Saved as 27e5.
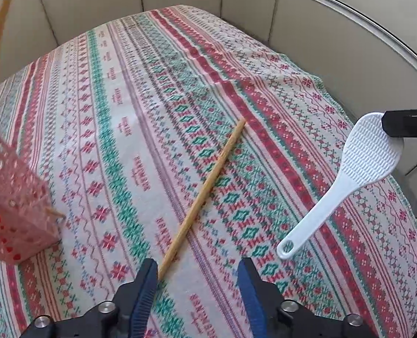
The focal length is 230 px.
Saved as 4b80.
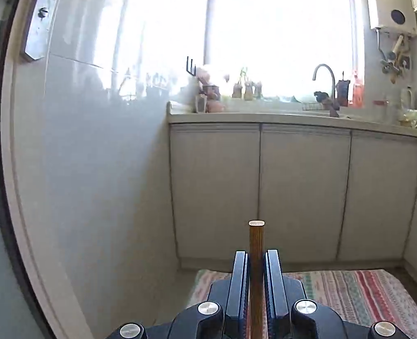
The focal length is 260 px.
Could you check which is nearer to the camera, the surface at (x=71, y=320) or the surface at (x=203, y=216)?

The surface at (x=71, y=320)

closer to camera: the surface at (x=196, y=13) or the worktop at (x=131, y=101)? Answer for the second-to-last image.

The worktop at (x=131, y=101)

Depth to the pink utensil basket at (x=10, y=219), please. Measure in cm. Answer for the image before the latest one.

11.4 centimeters

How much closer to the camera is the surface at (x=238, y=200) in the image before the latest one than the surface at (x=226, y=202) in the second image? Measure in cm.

93.8 centimeters

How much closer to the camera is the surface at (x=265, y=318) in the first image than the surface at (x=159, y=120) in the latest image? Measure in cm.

95.7 centimeters

